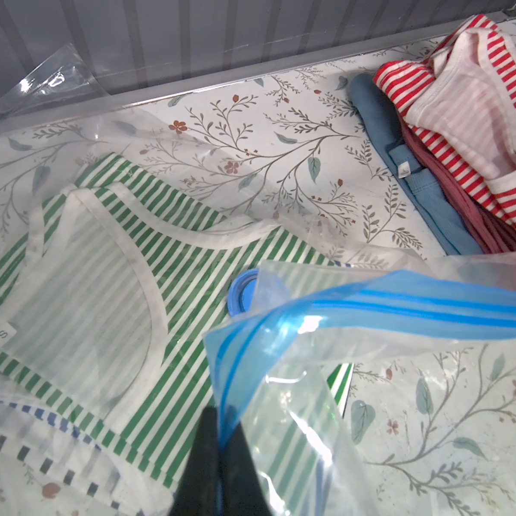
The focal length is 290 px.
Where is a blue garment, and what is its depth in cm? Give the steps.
Position in the image: (419, 185)
Edge pixels: (354, 77), (462, 254)
Span in pixels = sqrt((462 - 354)**2 + (254 - 77)**2) = 207 px
Actual span ~ 21.8 cm
Depth = focal length * actual span / span in pixels = 290 * 21.8 / 207 = 30.5 cm
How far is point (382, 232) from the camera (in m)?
0.289
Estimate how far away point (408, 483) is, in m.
0.216
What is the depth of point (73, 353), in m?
0.219
